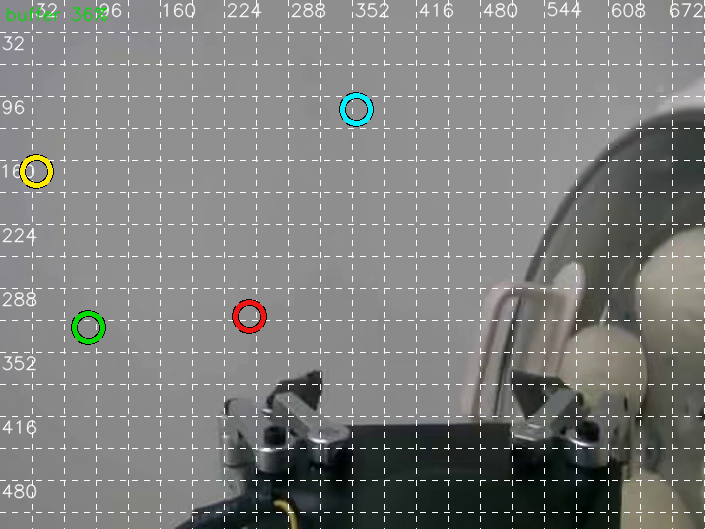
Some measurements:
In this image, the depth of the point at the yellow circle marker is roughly 22 inches.
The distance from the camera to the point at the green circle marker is 22 inches.
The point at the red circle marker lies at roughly 22 inches from the camera.
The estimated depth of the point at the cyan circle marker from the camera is 22 inches.
